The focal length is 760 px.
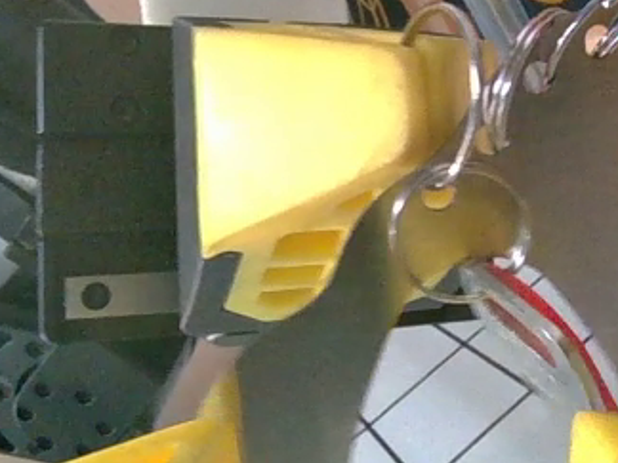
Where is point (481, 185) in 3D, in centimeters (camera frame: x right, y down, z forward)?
(2.2, -0.6, 9.4)

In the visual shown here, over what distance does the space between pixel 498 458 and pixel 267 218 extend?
42.6 centimetres

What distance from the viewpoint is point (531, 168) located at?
92 millimetres

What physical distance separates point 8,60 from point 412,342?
49.3cm

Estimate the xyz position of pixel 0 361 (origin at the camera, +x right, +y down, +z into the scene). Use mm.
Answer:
(-100, 42, 260)

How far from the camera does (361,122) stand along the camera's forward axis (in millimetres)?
96

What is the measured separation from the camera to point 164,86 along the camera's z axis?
16.1 centimetres

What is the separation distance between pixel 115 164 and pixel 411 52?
84mm

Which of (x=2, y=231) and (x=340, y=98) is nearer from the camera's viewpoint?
(x=340, y=98)

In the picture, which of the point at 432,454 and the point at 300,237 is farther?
the point at 432,454

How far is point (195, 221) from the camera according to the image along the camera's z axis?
0.11m

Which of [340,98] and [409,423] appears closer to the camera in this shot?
[340,98]

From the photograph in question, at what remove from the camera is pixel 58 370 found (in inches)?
9.86

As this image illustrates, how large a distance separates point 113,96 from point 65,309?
4.5 cm

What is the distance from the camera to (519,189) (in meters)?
0.09

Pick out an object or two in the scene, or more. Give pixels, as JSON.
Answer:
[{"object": "small ring", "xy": [458, 227]}, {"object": "blurred grey metal strip", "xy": [292, 437]}]

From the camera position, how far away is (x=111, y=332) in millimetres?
167

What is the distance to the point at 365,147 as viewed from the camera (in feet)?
0.31
